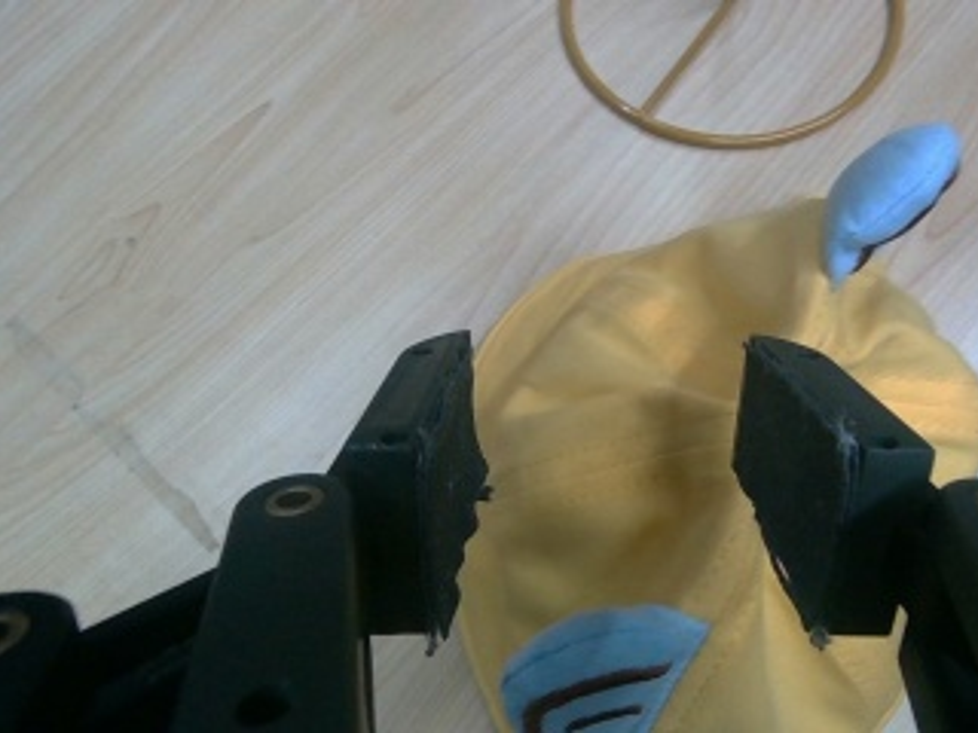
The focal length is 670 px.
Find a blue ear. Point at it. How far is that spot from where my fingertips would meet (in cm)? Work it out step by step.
Where the fingertips would meet: at (603, 411), depth: about 11.4 cm
Blue ear: at (890, 184), depth: about 13.2 cm
Forward = object depth - fingertip depth = 13.2 - 11.4 = 1.8 cm
Right of the fingertips: about 5.9 cm
Down from the fingertips: about -4.4 cm
Straight-line distance = sqrt(forward^2 + right^2 + down^2) = sqrt(1.8^2 + 5.9^2 + (-4.4)^2) = 7.6 cm
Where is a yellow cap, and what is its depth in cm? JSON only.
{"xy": [615, 517], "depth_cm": 16.2}
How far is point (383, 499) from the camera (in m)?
0.077
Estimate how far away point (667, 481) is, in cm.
15.8
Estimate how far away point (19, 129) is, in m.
0.328
